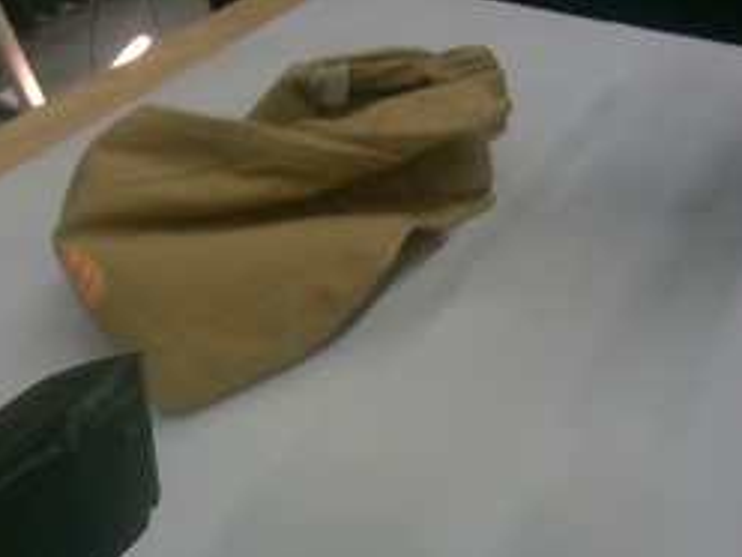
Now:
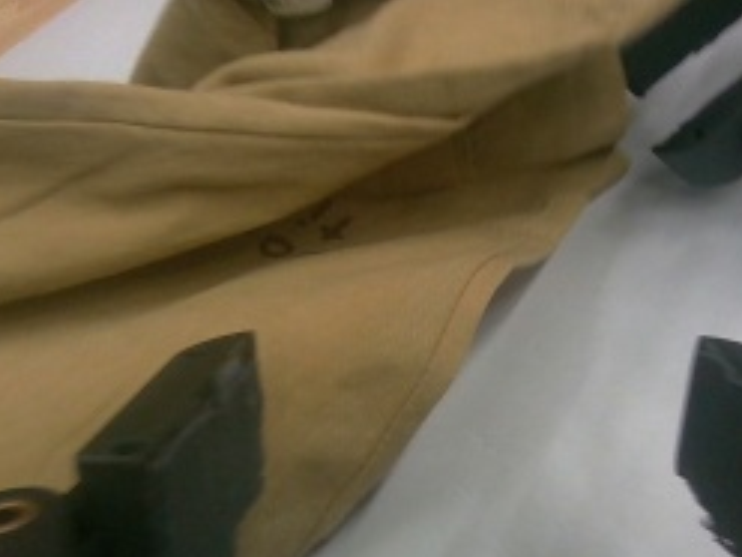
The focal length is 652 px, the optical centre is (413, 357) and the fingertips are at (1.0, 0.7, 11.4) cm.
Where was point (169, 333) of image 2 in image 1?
[251, 241]
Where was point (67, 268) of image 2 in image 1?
[219, 199]
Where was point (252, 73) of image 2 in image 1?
[309, 126]
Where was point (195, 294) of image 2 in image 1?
[265, 226]
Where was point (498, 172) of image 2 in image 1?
[424, 194]
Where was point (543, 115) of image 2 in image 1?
[449, 167]
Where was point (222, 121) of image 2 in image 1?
[300, 143]
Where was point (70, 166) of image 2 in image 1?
[227, 155]
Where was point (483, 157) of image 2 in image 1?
[417, 185]
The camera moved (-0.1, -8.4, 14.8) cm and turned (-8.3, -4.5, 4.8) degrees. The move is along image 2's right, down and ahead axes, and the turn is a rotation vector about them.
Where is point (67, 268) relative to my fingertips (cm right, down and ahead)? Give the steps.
In image 1: (219, 199)
Lens distortion: small
Corrected for the turn = (219, 199) rotated by (8.3, 4.5, -4.8) degrees = (249, 115)
Shift in x = 249 - 67 = 182 px
Pixels from centre = 249 - 413 = -164 px
Depth = (focal length * move right - pixels from centre * move ahead) / shift = (652 * (-0.1) - (-164) * 14.8) / 182 = (-65.2 - (-2427.2)) / 182 = 2362 / 182 = 13.0 cm
Right of the camera = (x - centre x) * depth / focal length = (67 - 413) * 13.0 / 652 = -6.9 cm
Down from the camera = (y - centre y) * depth / focal length = (268 - 357) * 13.0 / 652 = -1.8 cm
From the fingertips = (right, down, depth) - fingertips = (-6.9, -1.8, 13.0) - (1.0, 0.7, 11.4) = (-7.9, -2.5, 1.6) cm
Between the fingers? no
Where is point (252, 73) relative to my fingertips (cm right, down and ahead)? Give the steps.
In image 1: (309, 126)
Lens distortion: small
Corrected for the turn = (309, 126) rotated by (8.3, 4.5, -4.8) degrees = (332, 25)
Shift in x = 332 - 252 = 80 px
Pixels from centre = 332 - 413 = -81 px
Depth = (focal length * move right - pixels from centre * move ahead) / shift = (652 * (-0.1) - (-81) * 14.8) / 80 = (-65.2 - (-1198.8)) / 80 = 1133.6 / 80 = 14.2 cm
Right of the camera = (x - centre x) * depth / focal length = (252 - 413) * 14.2 / 652 = -3.5 cm
Down from the camera = (y - centre y) * depth / focal length = (73 - 357) * 14.2 / 652 = -6.2 cm
From the fingertips = (right, down, depth) - fingertips = (-3.5, -6.2, 14.2) - (1.0, 0.7, 11.4) = (-4.5, -6.9, 2.8) cm
Between the fingers? no
